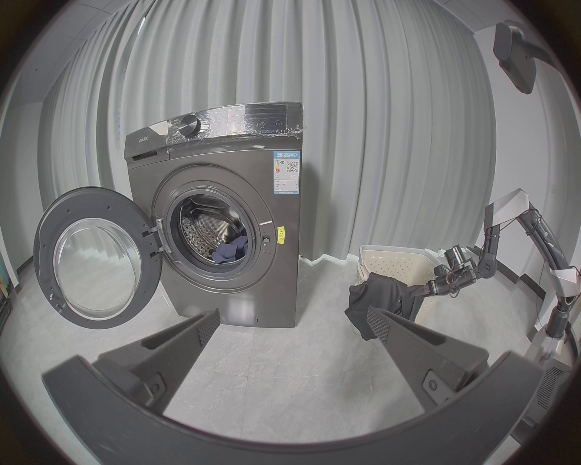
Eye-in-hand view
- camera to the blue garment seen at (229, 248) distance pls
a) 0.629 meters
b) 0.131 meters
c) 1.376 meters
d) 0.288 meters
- a) 0.629 meters
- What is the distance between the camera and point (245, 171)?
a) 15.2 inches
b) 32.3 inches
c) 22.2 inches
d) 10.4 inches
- a) 15.2 inches
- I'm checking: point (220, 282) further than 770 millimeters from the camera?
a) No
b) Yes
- a) No
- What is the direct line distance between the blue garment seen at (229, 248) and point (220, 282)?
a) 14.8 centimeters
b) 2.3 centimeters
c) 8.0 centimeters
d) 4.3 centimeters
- a) 14.8 centimeters
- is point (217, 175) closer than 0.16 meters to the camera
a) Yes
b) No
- b) No
